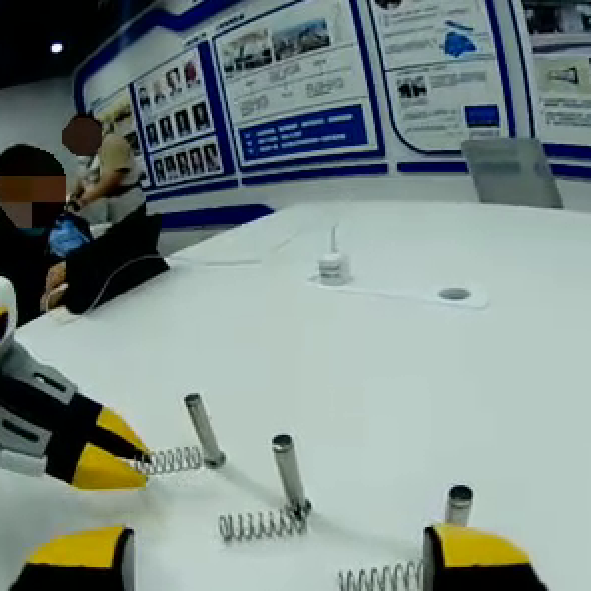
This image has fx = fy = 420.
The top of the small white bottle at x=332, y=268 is 4.1 centimeters above the tabletop.
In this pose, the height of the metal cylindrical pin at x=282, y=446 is 5.6 centimeters.
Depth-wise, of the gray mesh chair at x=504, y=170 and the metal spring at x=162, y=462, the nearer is the metal spring.
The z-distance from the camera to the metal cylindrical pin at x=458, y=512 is 15.8 centimeters.
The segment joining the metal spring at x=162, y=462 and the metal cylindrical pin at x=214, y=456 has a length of 4.2 centimeters.
